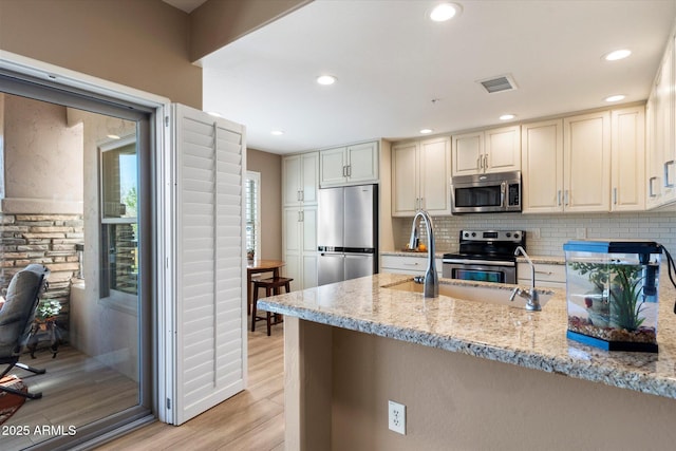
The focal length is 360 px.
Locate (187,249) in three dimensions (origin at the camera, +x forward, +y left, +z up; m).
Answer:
(2.22, 0.94, -0.15)

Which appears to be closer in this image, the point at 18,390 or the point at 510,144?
the point at 18,390

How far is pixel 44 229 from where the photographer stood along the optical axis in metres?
1.91

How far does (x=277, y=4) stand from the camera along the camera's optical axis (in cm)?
190

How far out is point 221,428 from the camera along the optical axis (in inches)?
85.0

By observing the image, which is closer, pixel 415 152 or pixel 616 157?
pixel 616 157

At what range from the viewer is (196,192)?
89.7 inches

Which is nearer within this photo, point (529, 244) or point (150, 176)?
point (150, 176)

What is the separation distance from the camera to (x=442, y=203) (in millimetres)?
4195

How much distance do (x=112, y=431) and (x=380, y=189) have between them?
3.41 m

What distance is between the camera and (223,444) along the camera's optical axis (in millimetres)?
2006

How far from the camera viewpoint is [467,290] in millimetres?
1897

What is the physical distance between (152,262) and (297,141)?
8.94ft

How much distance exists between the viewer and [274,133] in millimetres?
4180

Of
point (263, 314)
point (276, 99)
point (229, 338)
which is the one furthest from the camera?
point (263, 314)

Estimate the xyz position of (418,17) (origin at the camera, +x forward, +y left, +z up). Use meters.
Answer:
(1.89, -0.43, 1.10)

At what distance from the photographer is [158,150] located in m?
2.22

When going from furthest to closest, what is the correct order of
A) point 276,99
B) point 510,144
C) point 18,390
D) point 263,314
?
point 263,314 → point 510,144 → point 276,99 → point 18,390

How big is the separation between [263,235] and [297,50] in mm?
3306

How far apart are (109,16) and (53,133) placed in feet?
2.33

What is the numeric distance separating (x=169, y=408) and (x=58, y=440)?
1.79ft

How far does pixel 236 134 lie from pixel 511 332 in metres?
2.20

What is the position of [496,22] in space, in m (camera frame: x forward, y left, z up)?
(1.92, -0.86, 1.09)
